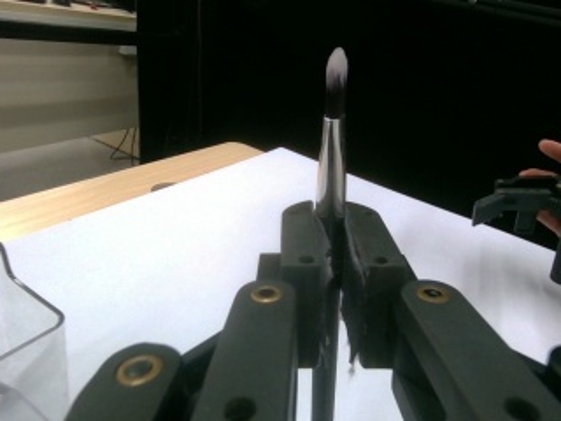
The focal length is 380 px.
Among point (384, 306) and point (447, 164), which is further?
point (447, 164)

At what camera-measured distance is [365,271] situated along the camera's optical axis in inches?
2.96

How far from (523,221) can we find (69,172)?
1912 millimetres

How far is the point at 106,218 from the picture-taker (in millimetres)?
392

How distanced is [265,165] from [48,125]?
1326 mm

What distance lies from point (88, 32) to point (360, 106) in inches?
32.67

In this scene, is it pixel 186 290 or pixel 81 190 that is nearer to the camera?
pixel 186 290

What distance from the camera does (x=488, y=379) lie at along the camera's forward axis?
0.05m

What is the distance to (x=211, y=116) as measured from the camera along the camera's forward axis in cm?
157.2

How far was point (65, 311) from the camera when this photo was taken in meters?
0.28

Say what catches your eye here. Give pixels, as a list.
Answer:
- brush (332,132)

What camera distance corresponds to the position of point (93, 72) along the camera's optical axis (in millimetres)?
1602

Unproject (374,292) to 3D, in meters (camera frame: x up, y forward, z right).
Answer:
(-0.016, 0.075, 0.019)

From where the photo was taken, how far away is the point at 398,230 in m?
0.49

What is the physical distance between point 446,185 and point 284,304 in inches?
47.34

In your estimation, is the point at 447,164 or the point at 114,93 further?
the point at 114,93

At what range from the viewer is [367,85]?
1193mm

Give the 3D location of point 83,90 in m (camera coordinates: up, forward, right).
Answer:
(0.500, 1.598, -0.819)
